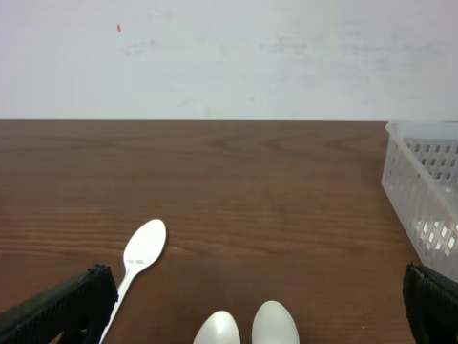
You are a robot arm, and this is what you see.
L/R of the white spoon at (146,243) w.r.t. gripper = left
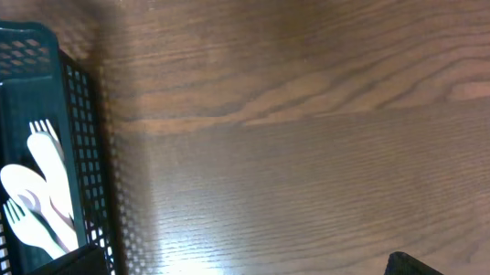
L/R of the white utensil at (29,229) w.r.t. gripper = left
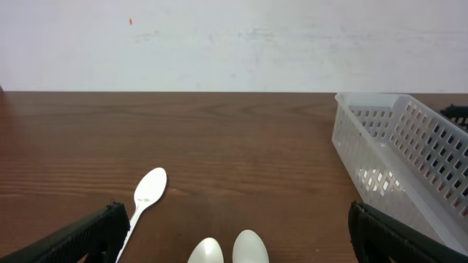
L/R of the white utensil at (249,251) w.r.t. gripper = right
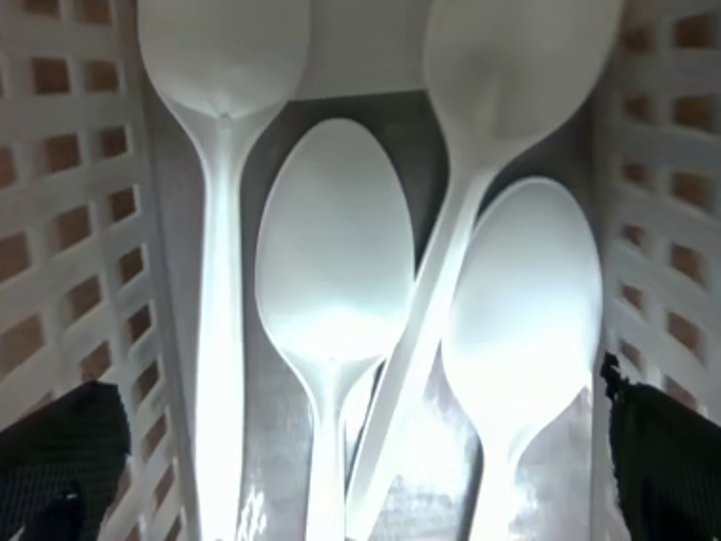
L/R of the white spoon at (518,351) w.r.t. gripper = right
